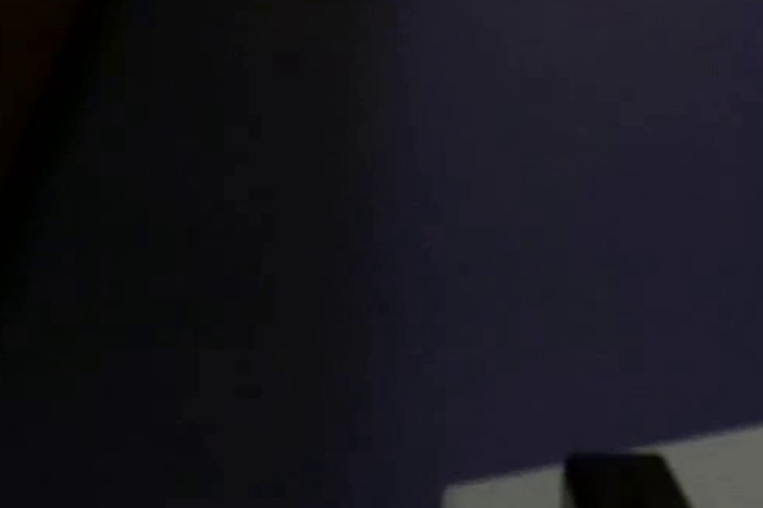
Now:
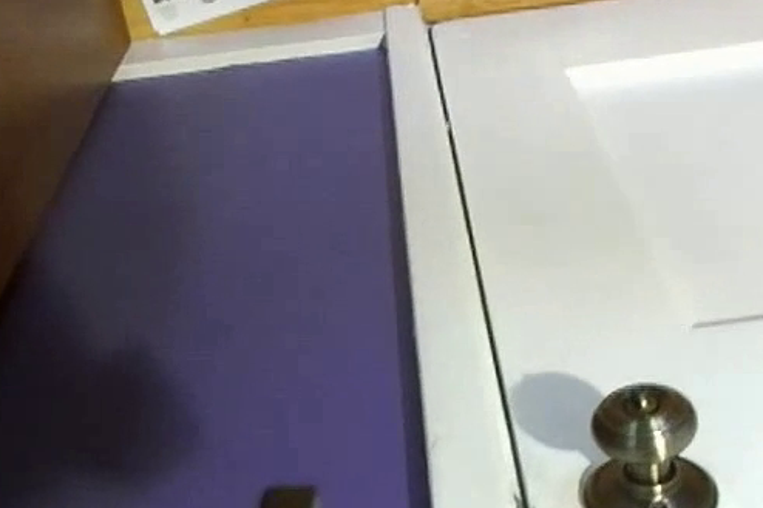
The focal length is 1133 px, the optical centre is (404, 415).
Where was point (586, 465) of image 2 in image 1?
out of view
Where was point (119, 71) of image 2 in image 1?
out of view
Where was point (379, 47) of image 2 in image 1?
out of view
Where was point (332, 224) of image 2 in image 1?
out of view
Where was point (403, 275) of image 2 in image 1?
out of view
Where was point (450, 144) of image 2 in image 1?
out of view
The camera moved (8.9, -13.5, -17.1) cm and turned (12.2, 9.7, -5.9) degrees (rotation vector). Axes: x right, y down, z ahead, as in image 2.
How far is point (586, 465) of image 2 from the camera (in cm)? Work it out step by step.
Match in image 1: out of view, so can't triangulate
Depth by eye ≈ 60.4 cm
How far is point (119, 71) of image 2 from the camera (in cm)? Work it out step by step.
Match in image 1: out of view, so can't triangulate
Depth by eye ≈ 119.1 cm
